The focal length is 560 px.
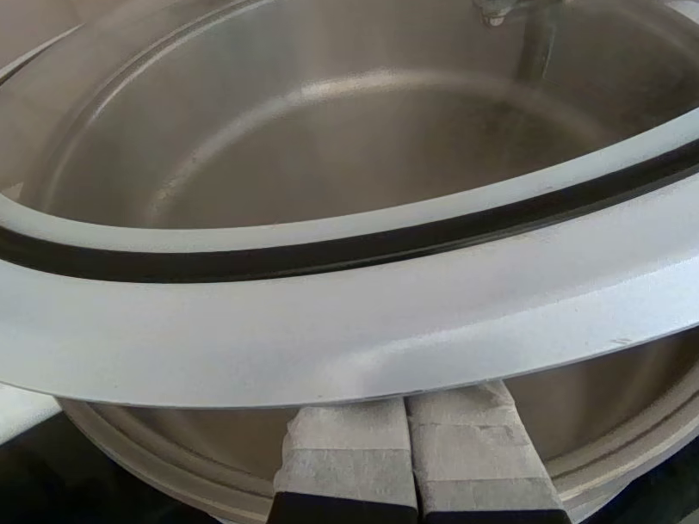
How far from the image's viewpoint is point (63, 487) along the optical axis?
279mm

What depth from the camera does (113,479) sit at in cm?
27.8

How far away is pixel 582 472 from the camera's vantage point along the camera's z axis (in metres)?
0.148

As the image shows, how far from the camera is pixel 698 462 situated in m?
0.262

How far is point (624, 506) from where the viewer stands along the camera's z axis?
0.253 m

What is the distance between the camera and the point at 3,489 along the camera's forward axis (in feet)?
0.924

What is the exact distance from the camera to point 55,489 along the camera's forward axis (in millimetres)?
279

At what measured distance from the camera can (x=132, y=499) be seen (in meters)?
0.272

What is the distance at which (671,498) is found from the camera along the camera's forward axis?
25.3 cm
